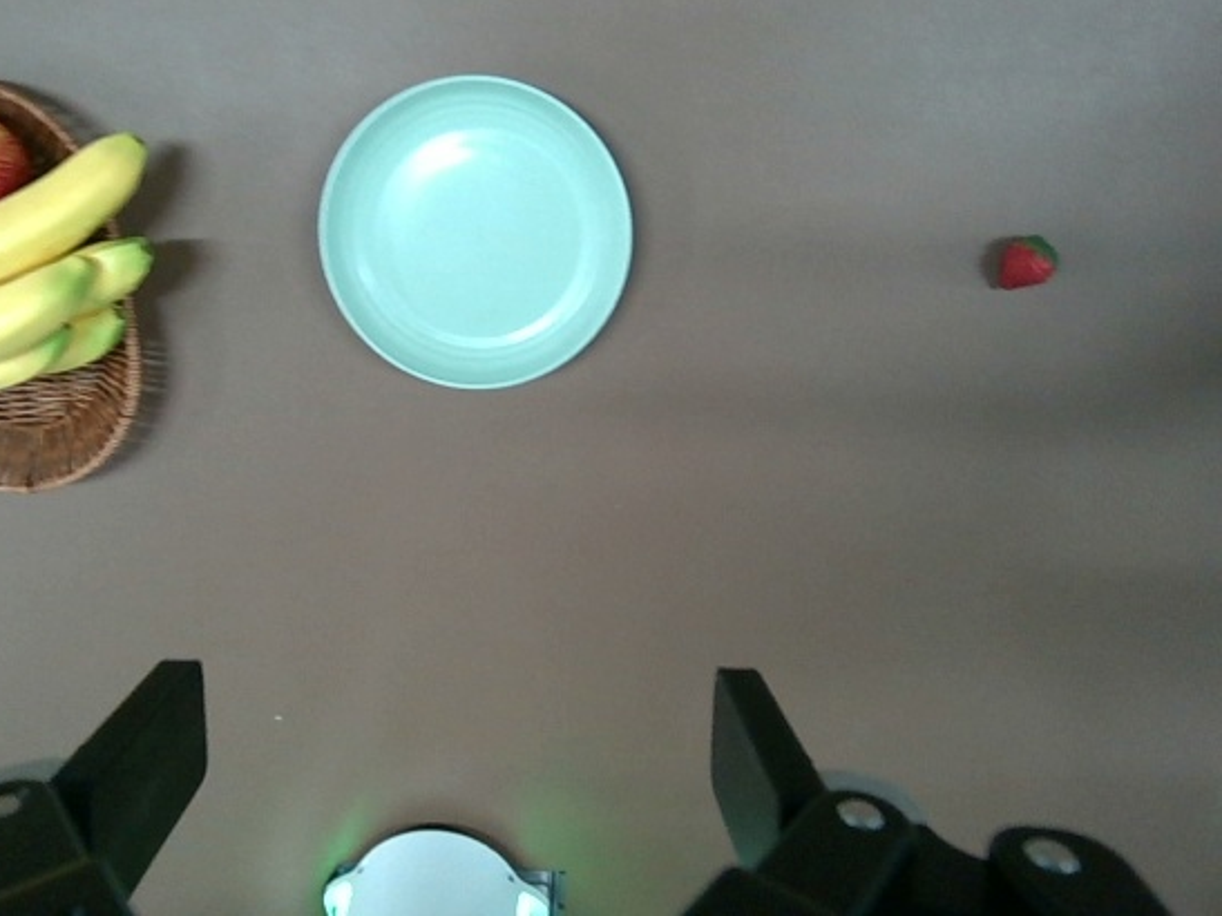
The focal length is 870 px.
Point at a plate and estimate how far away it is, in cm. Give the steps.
Location: (474, 231)
Opposite edges: (318, 233), (633, 233)
Size in pixels = 633 - 318 = 315 px
Actual size: about 20.1 cm
Distance = focal length * actual size / size in pixels = 870 * 20.1 / 315 = 55.5 cm
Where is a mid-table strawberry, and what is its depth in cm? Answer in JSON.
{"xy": [1022, 262], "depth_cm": 54.0}
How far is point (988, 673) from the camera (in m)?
0.653
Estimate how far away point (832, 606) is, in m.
0.642
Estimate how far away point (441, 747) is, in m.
0.691
